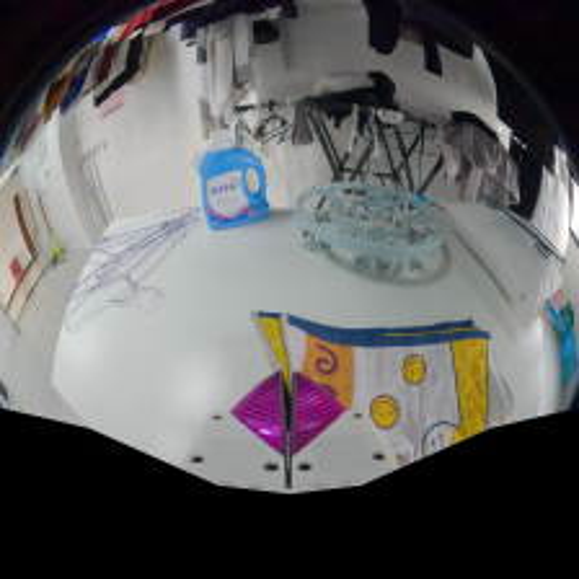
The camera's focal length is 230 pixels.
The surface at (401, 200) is 6.6 centimeters above the tabletop.
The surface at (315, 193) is 5.6 centimeters above the tabletop.
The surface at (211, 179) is 12.5 centimeters above the tabletop.
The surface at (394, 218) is 4.9 centimeters above the tabletop.
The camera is 25.4 centimeters above the tabletop.
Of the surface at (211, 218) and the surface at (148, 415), the surface at (211, 218) is higher.
